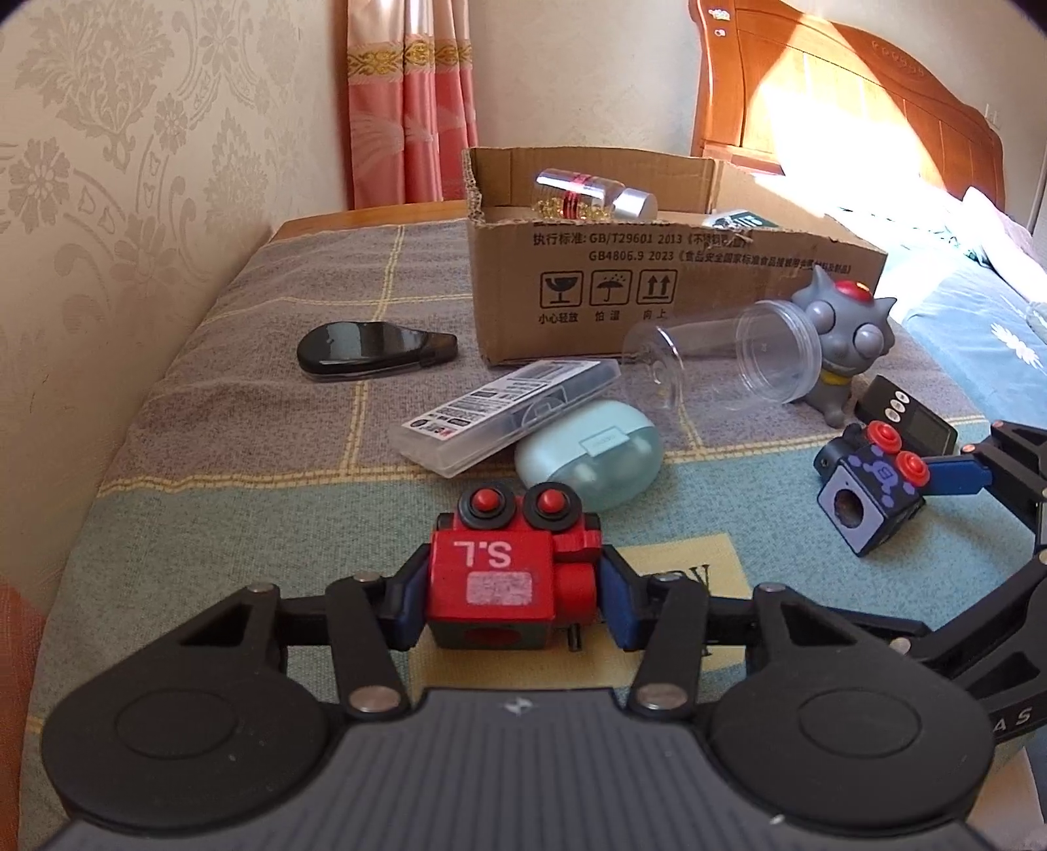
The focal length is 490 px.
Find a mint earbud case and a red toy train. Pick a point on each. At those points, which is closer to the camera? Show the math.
Mint earbud case: pixel (589, 455), depth ≈ 17.8 cm
Red toy train: pixel (504, 577), depth ≈ 12.8 cm
Compare the depths: 12.8 < 17.8
Answer: red toy train
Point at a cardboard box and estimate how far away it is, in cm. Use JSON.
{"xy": [655, 289], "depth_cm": 22.8}
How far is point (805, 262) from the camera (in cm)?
22.4
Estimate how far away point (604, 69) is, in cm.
113.2
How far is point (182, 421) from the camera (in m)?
0.215
